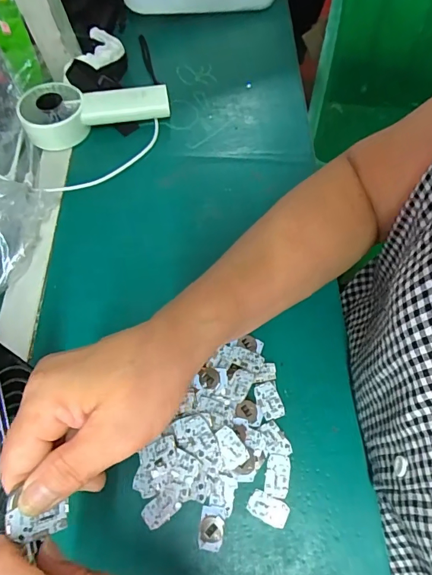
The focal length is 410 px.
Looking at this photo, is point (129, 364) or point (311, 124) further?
point (311, 124)

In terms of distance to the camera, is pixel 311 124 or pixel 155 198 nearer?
pixel 155 198

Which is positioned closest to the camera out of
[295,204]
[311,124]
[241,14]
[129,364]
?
[129,364]

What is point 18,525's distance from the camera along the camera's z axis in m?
0.198

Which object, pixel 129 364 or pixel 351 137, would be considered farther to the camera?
pixel 351 137

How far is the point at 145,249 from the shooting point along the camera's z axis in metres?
0.453

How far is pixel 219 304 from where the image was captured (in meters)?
0.241

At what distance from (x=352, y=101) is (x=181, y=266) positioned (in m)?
0.847

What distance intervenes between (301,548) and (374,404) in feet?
0.391

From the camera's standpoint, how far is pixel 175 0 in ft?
1.876

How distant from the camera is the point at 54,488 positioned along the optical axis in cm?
20.0

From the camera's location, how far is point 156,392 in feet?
0.676

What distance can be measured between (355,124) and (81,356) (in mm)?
1071

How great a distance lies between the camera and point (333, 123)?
1076mm

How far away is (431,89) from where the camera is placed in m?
1.025

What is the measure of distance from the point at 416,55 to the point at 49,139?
0.889m

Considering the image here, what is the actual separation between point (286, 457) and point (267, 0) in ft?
2.084

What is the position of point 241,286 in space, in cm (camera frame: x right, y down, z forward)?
(1.6, -0.1, 25.2)

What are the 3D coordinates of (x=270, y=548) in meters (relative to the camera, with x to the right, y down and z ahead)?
(0.040, 0.193, 0.307)

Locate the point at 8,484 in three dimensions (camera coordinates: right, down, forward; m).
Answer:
(-0.101, 0.096, 0.202)

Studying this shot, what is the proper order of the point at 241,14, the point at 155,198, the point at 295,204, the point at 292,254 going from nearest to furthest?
the point at 292,254 < the point at 295,204 < the point at 155,198 < the point at 241,14

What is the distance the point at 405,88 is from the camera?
3.348ft

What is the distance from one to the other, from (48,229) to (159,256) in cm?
13.1
